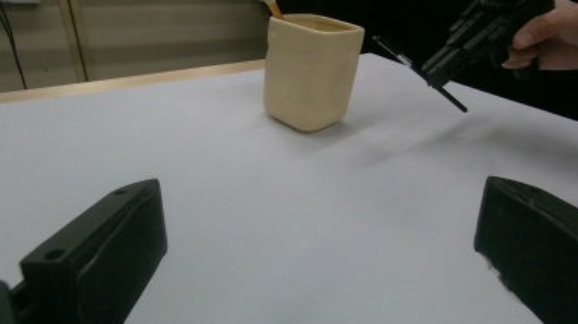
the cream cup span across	9.7 centimetres
